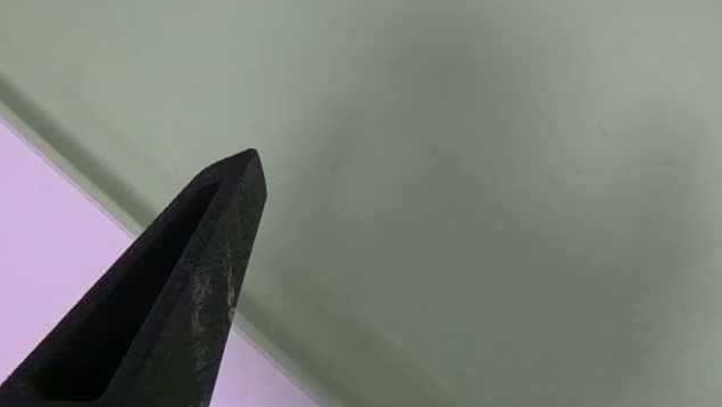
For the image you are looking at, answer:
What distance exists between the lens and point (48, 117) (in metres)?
0.244

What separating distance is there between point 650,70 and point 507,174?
0.189 ft

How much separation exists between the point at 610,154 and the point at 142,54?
0.149 m

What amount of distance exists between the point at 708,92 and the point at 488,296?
0.312ft

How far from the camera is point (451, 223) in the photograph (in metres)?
0.219

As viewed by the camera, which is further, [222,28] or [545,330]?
[222,28]

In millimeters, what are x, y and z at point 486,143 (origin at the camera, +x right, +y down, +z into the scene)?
(39, -18, 225)

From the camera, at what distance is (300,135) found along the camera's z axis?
23.3 centimetres

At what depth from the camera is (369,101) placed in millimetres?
233

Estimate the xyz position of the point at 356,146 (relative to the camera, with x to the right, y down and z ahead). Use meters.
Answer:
(-0.001, -0.017, 0.230)

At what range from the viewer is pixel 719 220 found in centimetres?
20.9

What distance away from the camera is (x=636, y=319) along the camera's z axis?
0.204 meters

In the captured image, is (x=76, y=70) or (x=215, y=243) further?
(x=76, y=70)

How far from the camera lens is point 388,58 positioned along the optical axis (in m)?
0.237

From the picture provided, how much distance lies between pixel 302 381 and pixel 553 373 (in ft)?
0.228

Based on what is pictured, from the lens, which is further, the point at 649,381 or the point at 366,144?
the point at 366,144

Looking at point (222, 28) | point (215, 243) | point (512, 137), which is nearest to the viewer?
point (215, 243)

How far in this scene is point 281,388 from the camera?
21.4 cm

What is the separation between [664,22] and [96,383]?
0.206m

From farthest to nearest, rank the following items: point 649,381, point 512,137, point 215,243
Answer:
point 512,137, point 649,381, point 215,243

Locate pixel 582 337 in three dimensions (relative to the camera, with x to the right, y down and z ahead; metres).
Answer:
(0.063, 0.038, 0.205)

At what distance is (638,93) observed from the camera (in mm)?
223

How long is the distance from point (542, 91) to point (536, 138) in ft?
0.052
